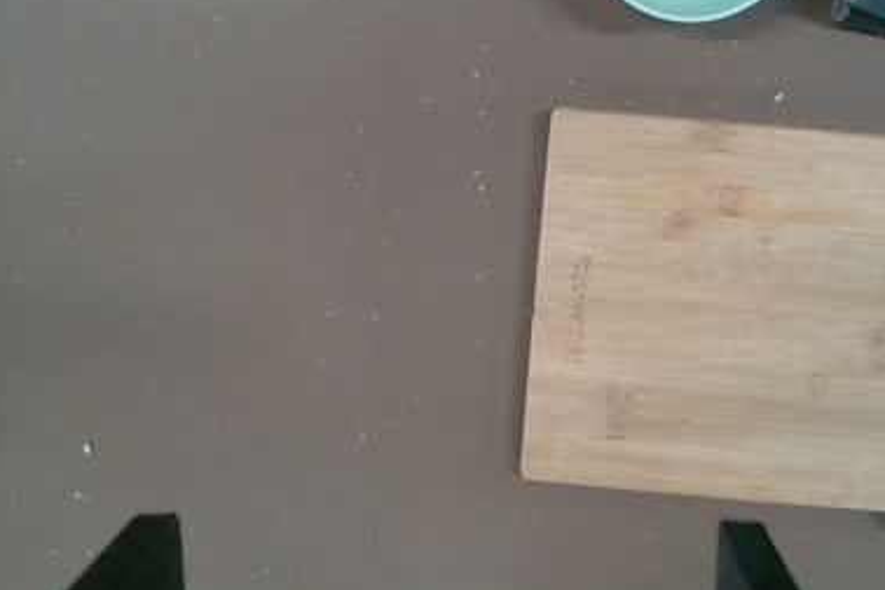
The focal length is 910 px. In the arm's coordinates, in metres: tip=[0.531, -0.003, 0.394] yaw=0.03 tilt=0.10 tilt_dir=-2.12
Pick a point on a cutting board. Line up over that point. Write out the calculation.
Cutting board: pixel (794, 312)
Going straight down, the gripper lands at: (528, 184)
Error right in the picture: about 0.160 m
Error up in the picture: about -0.076 m
Picture right, in the arm's axes = (cos(yaw), sin(yaw)) = (cos(0.03), sin(0.03)) = (1.000, 0.030)
Picture up, in the arm's axes = (-sin(yaw), cos(yaw)) = (-0.030, 1.000)
Move = error right * picture right + error up * picture up = 0.160 * (1.000, 0.030) + (-0.076) * (-0.030, 1.000) = (0.162, -0.071) m
Target = tip + move = (0.531, -0.003) + (0.162, -0.071) = (0.693, -0.074) m
Length of the move = sqrt(0.162^2 + (-0.071)^2) = 0.177 m
Already lined up (within 0.02 m)? 0.177 >= 0.02, so no
